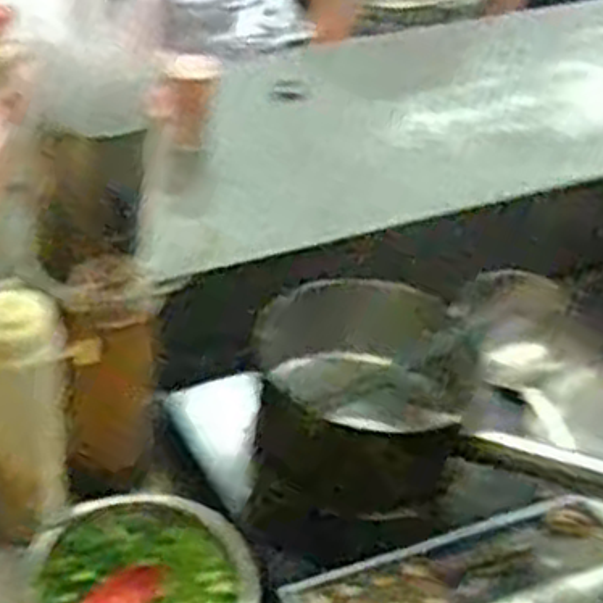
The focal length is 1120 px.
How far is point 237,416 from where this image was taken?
91.1cm

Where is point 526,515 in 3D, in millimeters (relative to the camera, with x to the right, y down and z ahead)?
(171, 165, 878)

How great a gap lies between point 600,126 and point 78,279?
0.70m

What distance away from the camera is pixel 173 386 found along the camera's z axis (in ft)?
2.96

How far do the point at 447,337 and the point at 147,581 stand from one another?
31.5cm

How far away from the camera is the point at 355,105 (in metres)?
1.22

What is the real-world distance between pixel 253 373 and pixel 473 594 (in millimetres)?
247

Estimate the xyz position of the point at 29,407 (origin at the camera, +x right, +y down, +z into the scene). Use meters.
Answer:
(-0.200, 0.077, 0.803)

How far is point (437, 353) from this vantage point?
0.93 metres

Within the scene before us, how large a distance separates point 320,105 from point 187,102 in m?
0.21

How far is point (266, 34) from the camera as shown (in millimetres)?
1270

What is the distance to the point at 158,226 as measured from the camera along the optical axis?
968mm

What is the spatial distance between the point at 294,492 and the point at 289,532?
0.03 meters

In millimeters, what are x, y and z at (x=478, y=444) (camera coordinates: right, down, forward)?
(134, 111, 880)

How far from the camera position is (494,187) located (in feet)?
3.97

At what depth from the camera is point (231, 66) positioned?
4.080 feet

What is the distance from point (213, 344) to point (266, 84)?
42.0 centimetres

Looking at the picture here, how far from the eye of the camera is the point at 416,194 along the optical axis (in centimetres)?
117.3
